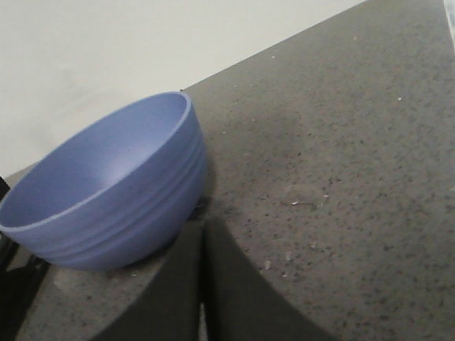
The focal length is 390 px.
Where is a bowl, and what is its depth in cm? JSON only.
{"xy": [108, 194], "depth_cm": 19.9}
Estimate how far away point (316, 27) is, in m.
0.51
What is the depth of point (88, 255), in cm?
21.7
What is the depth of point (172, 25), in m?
0.54
